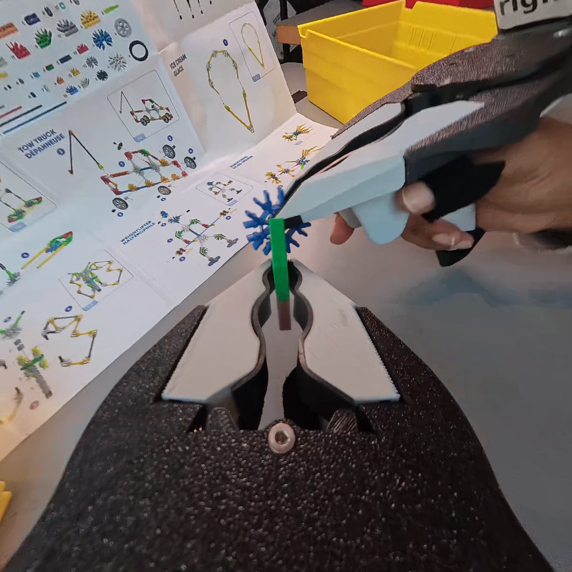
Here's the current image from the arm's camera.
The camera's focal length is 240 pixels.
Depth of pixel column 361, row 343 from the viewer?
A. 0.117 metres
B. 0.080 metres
B

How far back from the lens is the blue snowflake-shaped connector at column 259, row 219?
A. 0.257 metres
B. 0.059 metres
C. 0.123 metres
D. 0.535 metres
C

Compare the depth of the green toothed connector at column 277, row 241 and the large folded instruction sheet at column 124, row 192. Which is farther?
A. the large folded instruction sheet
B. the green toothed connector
A

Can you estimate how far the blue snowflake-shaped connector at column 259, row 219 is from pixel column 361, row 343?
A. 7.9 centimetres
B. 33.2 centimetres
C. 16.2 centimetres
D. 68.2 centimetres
A

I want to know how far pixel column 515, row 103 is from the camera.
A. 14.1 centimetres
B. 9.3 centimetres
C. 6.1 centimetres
B

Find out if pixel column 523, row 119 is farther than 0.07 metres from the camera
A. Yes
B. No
A

